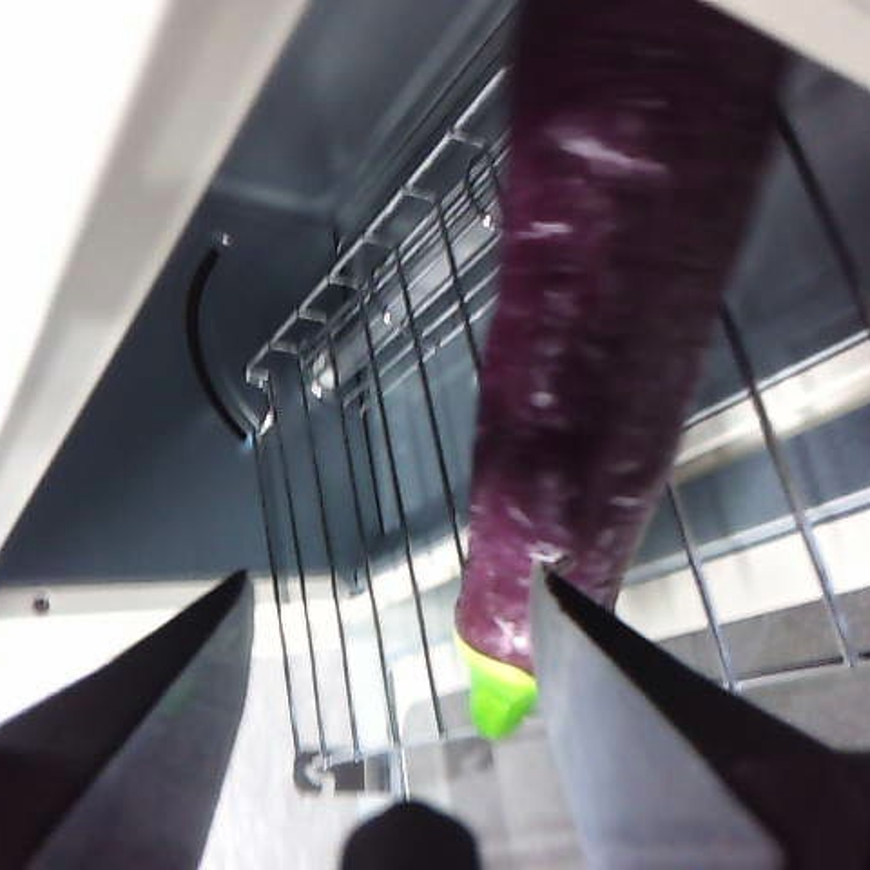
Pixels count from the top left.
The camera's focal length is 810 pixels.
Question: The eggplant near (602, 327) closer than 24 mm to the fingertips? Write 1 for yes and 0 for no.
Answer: 0

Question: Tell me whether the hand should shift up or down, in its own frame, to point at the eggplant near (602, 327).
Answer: up

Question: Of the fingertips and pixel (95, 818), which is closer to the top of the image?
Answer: the fingertips

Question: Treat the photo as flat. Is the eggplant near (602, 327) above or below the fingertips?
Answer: above

